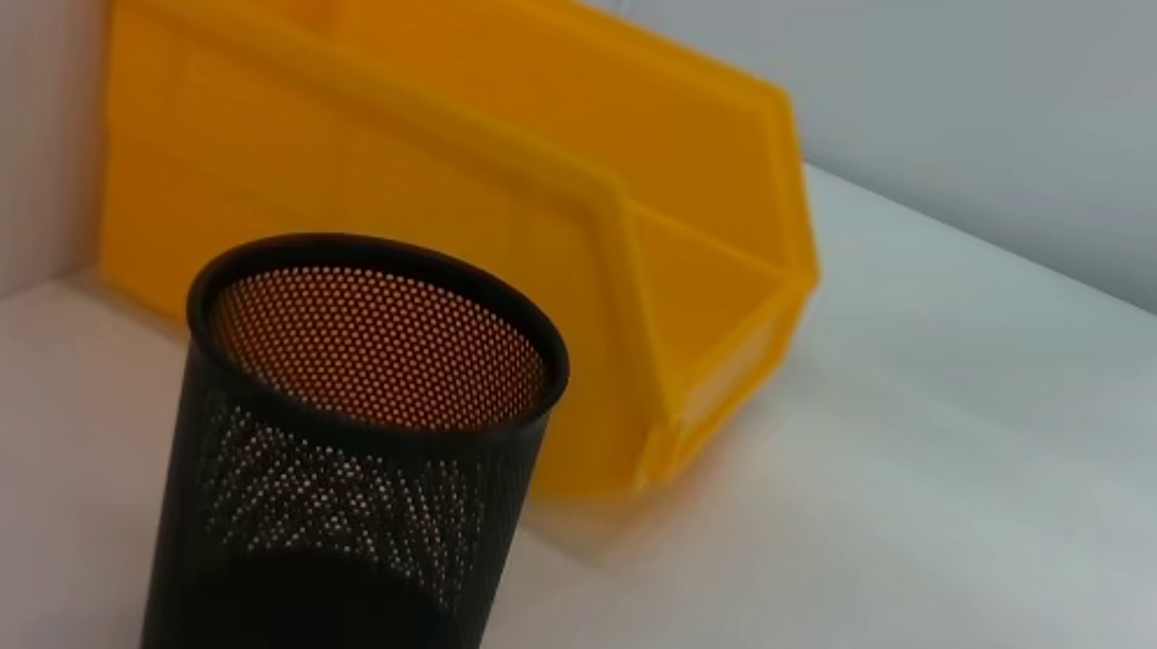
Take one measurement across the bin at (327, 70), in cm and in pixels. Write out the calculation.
Real span ≈ 24.0 cm
Opposite edges: (109, 48), (787, 346)
Span in the image = √((787 − 109)² + (346 − 48)²) = 741 px
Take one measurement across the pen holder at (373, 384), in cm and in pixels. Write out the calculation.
Real span ≈ 7.4 cm
Opposite edges: (167, 492), (510, 539)
Span in the image = √((510 − 167)² + (539 − 492)²) = 346 px
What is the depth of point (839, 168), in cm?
83.8
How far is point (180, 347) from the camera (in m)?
0.465
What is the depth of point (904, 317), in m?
0.671
